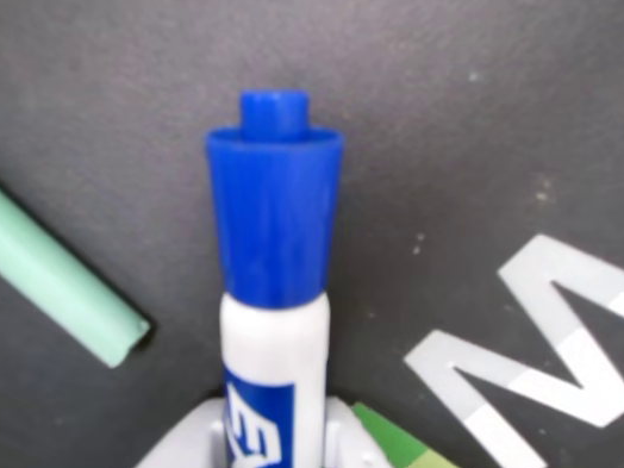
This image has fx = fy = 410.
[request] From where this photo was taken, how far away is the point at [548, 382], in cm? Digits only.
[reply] 8.1
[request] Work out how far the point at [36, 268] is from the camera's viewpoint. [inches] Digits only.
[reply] 2.6
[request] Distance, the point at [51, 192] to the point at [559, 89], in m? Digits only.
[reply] 0.082
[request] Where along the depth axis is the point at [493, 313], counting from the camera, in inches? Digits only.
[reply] 3.0
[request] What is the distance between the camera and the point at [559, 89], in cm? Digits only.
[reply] 6.1
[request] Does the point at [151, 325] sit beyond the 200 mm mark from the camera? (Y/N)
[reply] N.
